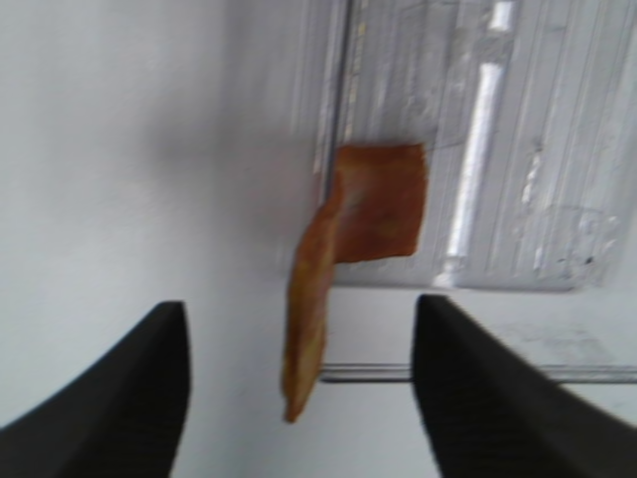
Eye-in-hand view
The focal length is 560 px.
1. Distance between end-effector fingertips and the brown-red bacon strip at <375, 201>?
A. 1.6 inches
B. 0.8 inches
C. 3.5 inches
C
